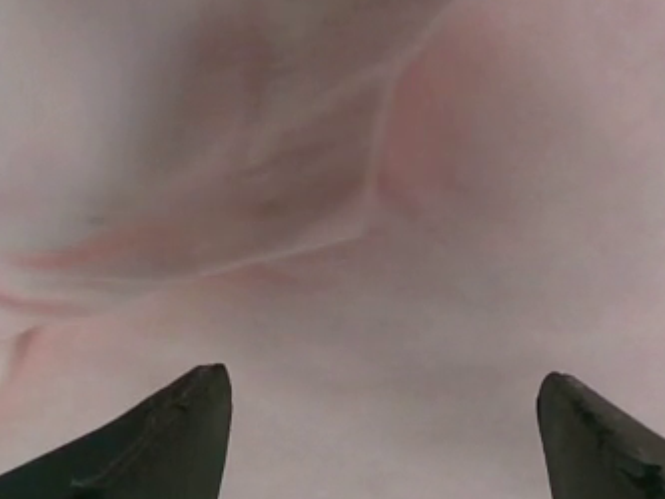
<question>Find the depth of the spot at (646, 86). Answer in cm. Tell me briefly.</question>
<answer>The spot at (646, 86) sits 15.4 cm from the camera.</answer>
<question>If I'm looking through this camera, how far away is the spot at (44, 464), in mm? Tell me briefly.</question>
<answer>From where the picture was taken, the spot at (44, 464) is about 98 mm away.</answer>
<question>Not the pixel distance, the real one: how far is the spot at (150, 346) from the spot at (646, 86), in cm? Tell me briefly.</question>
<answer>The spot at (150, 346) and the spot at (646, 86) are 12.5 cm apart.</answer>
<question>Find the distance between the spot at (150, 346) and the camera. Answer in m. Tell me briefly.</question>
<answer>In this image, the depth of the spot at (150, 346) is roughly 0.188 m.</answer>
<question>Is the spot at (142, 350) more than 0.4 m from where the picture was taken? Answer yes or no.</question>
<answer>No</answer>
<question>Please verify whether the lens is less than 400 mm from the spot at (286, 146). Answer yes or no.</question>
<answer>Yes</answer>
